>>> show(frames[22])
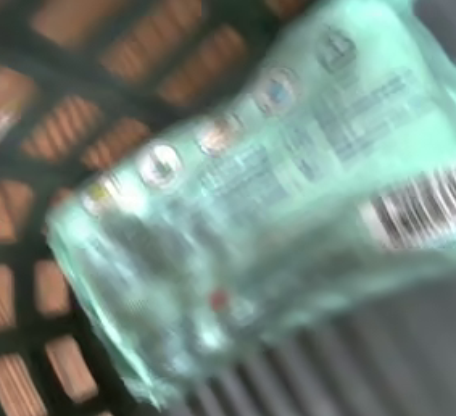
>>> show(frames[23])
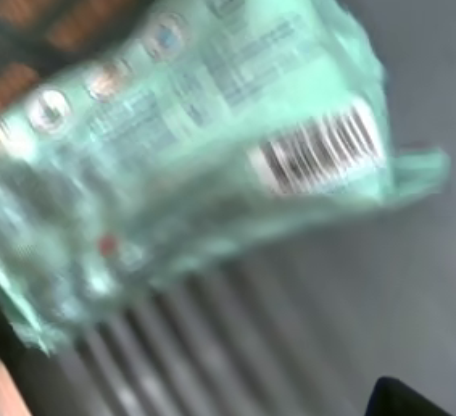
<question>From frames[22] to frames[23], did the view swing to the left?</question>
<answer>no</answer>
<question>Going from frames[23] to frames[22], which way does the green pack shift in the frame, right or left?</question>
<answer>right</answer>
